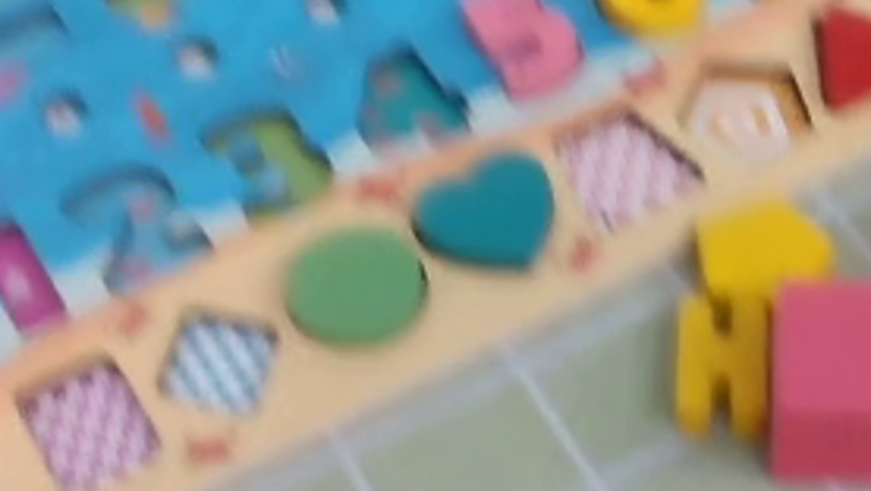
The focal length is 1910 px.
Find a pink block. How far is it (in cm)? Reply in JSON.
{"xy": [850, 338], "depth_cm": 43.9}
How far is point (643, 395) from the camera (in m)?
0.47
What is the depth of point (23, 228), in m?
0.49
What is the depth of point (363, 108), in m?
0.52
